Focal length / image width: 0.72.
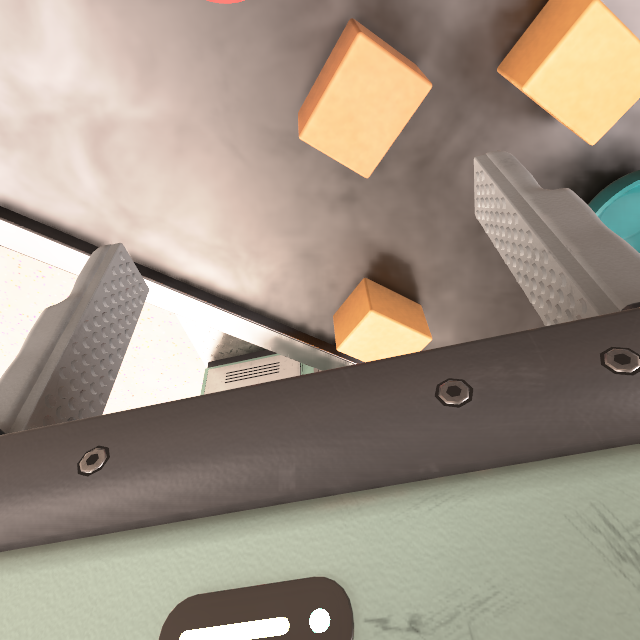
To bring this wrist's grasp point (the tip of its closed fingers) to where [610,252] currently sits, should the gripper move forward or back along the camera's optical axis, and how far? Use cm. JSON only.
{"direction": "back", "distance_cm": 5.8}

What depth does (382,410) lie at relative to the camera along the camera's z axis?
2.39 inches

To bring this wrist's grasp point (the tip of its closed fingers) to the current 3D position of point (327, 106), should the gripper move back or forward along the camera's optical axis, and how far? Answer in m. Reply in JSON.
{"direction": "forward", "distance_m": 0.110}

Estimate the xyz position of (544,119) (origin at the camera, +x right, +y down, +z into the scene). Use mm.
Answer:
(151, -135, 314)

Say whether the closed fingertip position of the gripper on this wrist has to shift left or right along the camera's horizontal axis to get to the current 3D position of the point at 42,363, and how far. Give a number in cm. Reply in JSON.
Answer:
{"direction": "left", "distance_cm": 5.7}

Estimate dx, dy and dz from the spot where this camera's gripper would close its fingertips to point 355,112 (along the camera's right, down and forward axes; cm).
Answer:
(2.7, -8.7, 11.2)

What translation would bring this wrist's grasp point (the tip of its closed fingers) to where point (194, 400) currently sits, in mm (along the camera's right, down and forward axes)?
(-12, 41, -80)

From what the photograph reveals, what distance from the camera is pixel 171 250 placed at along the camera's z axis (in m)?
0.366

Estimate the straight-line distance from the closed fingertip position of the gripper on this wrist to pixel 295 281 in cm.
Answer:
24.2

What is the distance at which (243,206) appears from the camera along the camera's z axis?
1.131 feet

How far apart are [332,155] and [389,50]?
0.062 metres

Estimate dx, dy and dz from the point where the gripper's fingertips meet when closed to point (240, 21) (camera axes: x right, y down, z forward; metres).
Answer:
(-0.039, -0.143, 0.120)

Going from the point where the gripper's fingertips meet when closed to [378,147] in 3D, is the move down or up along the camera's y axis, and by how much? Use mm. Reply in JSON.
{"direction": "up", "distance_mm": 72}

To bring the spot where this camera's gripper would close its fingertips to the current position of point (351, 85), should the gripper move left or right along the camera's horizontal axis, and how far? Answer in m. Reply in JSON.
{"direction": "right", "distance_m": 0.024}

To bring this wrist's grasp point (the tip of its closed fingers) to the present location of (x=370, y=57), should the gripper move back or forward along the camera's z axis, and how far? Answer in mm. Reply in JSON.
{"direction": "forward", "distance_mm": 95}

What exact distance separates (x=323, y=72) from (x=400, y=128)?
0.191ft

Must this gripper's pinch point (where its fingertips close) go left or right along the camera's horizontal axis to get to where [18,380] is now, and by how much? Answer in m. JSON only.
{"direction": "left", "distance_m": 0.061}

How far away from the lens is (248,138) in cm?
31.3

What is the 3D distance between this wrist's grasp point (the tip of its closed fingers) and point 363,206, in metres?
0.211

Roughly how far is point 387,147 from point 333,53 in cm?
6.3
